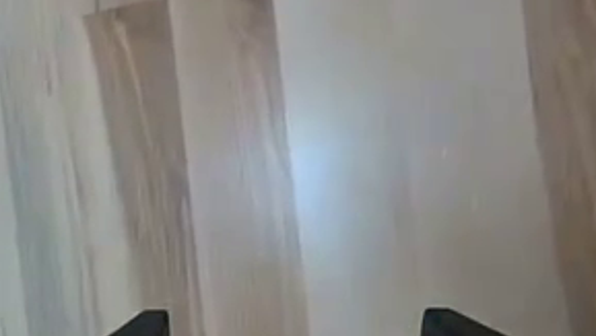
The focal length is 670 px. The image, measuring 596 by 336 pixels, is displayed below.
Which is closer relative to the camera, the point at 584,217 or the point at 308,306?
the point at 584,217

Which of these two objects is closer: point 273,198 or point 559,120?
point 559,120

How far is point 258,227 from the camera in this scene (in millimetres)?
267

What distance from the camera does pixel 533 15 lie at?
245 mm

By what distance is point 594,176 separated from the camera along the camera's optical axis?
0.24 meters

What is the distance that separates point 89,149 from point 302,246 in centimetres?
10.3

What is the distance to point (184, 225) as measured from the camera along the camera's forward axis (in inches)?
10.83

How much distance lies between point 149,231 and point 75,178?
0.140ft

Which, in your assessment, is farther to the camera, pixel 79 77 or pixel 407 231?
pixel 79 77

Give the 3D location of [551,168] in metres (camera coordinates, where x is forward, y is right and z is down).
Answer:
(0.242, 0.087, 0.001)

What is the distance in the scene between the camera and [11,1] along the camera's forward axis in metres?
0.30

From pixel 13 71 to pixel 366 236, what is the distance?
17.4 cm

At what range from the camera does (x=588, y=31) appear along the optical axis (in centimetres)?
24.0

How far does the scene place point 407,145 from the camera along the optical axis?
254mm

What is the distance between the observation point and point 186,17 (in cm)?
27.6

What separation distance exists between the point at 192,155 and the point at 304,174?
0.05 metres

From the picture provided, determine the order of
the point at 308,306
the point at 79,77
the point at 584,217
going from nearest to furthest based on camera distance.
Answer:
the point at 584,217 < the point at 308,306 < the point at 79,77

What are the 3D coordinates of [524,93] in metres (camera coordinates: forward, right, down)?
(0.245, 0.078, -0.025)

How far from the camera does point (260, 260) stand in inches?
10.51

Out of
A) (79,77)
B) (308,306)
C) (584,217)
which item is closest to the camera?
(584,217)

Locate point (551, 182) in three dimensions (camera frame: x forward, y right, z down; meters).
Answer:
(0.242, 0.087, 0.006)

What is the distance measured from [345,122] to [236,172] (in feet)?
0.16

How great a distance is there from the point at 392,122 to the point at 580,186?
0.07 meters
